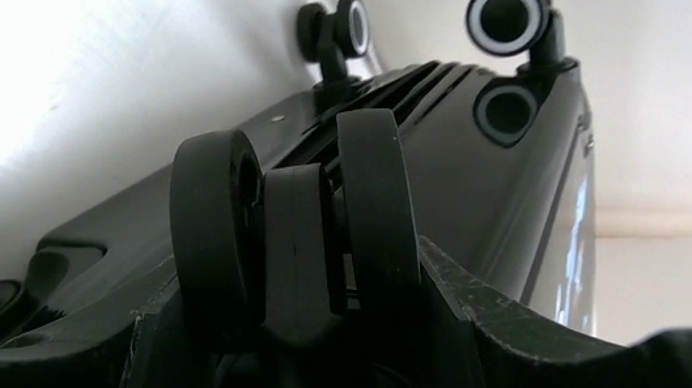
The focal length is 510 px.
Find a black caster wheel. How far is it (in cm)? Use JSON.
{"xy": [216, 246], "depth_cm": 10.0}
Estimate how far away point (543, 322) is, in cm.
8.3
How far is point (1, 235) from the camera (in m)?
0.231
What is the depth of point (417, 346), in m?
0.109
